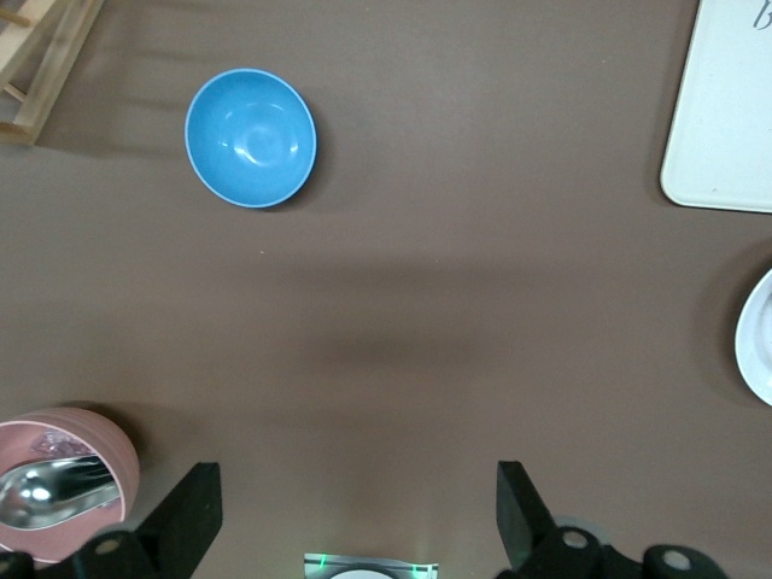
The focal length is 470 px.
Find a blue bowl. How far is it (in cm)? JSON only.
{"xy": [250, 133], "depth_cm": 50.3}
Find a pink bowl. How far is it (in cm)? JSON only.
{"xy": [52, 543], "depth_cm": 58.0}
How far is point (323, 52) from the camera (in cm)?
49.0
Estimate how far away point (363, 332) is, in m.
0.57
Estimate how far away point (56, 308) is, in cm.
57.8
